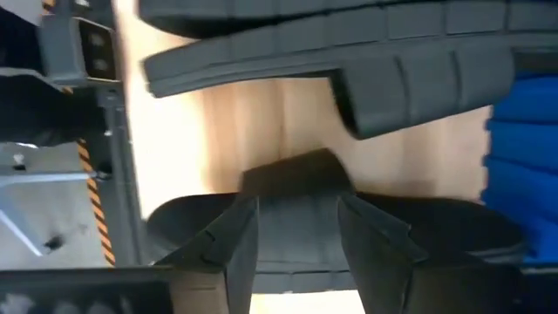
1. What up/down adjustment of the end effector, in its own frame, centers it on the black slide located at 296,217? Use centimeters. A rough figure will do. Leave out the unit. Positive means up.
-4
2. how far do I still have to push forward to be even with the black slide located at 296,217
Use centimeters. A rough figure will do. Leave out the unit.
5
